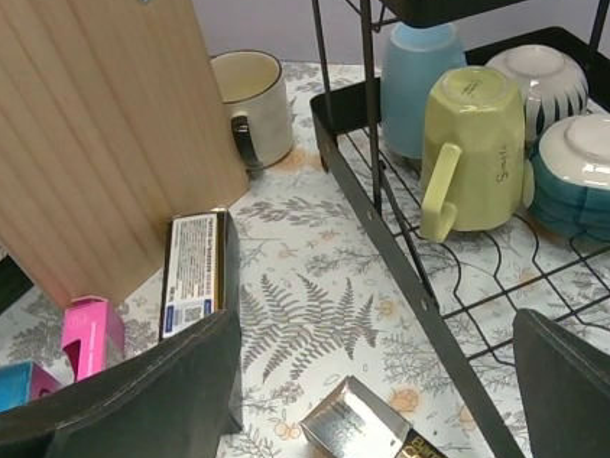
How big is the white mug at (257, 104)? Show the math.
True span ≈ 11.3 cm
Edge pixels: (242, 51), (273, 162)
Apparent span = √((273 - 242)² + (162 - 51)²) = 115 px
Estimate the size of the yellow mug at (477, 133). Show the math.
True span ≈ 12.4 cm
Edge pixels: (477, 67), (477, 230)
Apparent span = 230 - 67 = 163 px
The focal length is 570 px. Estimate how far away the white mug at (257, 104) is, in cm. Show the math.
Depth = focal length × true span / apparent span = 570 × 11.3 / 115 = 56.0 cm
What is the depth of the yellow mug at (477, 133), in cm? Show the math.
Depth = focal length × true span / apparent span = 570 × 12.4 / 163 = 43.4 cm
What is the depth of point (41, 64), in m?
0.341
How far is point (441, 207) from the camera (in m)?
0.429
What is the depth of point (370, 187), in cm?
53.5
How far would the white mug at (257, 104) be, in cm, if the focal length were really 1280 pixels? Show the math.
Depth = focal length × true span / apparent span = 1280 × 11.3 / 115 = 125.8 cm
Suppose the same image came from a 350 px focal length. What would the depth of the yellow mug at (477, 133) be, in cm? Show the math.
Depth = focal length × true span / apparent span = 350 × 12.4 / 163 = 26.6 cm
